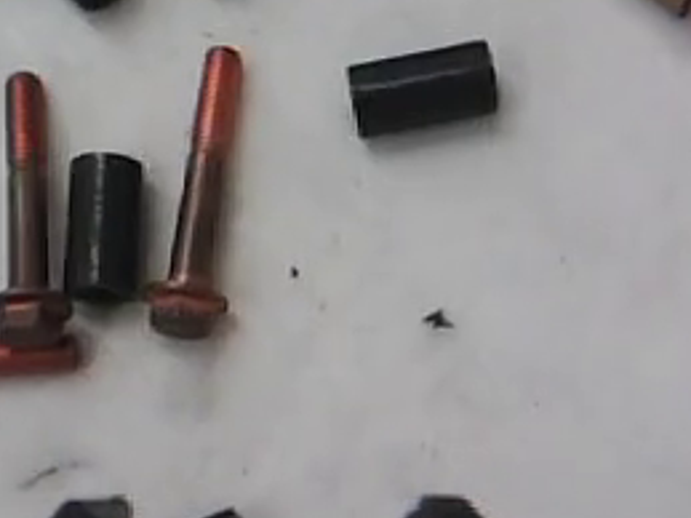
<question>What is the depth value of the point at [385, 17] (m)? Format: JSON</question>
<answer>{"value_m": 0.333}</answer>
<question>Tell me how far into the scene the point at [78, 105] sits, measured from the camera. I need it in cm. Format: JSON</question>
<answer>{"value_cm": 33.2}</answer>
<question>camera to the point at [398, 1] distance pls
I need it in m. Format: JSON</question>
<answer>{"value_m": 0.333}</answer>
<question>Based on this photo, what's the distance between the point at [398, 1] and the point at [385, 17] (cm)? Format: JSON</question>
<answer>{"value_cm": 0.5}</answer>
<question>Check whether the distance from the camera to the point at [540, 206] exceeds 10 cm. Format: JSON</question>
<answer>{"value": true}</answer>
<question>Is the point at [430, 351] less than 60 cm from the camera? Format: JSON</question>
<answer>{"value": true}</answer>
